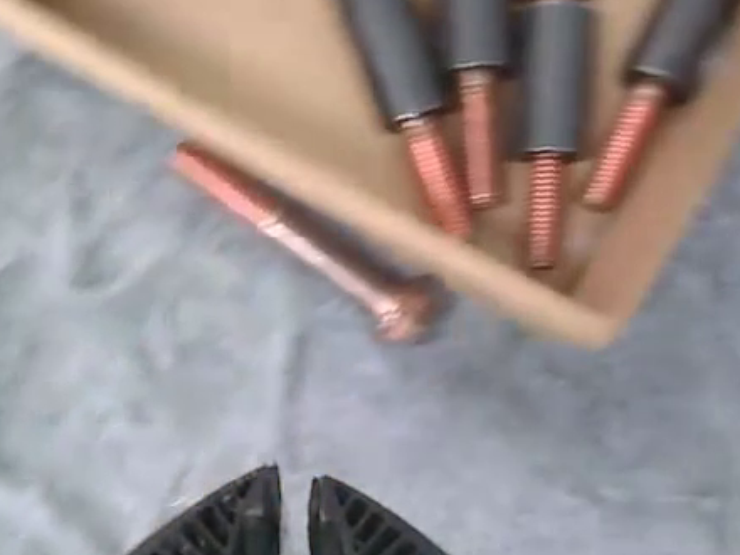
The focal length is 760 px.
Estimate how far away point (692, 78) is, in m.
0.18
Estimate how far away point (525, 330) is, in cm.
20.4
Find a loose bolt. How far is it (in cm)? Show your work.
Pixel: (296, 243)
Endpoints: (215, 200), (433, 324)
Span in the image = sqrt((433 - 215)^2 + (324 - 200)^2) = 251 px
Physical span ≈ 6.5 cm
Depth = focal length * physical span / span in the image = 760 * 6.5 / 251 = 19.7 cm
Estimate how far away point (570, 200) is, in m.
0.20
